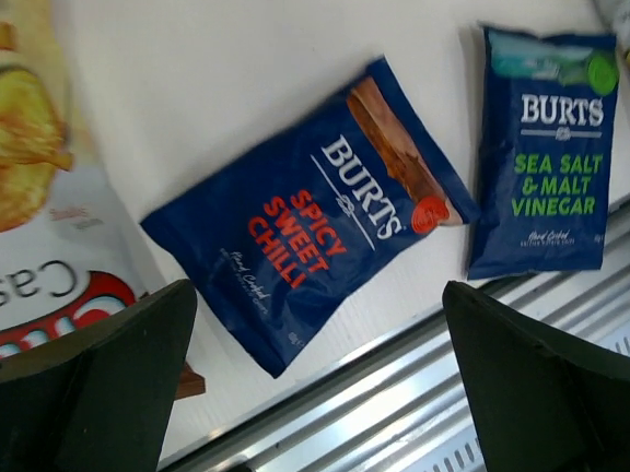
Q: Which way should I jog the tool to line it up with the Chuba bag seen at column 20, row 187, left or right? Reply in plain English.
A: From the hand's current position, the Chuba bag seen at column 20, row 187 is to the left.
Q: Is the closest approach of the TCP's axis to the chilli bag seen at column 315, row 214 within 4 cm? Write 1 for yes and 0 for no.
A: 0
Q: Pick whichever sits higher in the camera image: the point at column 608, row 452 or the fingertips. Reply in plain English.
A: In the camera image, the fingertips appear higher than the point at column 608, row 452.
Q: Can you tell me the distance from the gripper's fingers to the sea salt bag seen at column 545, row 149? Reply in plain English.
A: The gap between the jaw tips and the sea salt bag seen at column 545, row 149 is about 25.3 cm.
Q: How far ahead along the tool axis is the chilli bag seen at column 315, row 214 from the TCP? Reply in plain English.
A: Ignoring sideways offset, the chilli bag seen at column 315, row 214 is ahead of the fingertips along the approach axis by 10.6 cm.
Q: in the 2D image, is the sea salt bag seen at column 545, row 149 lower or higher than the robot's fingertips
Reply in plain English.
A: The sea salt bag seen at column 545, row 149 is higher in the 2D image.
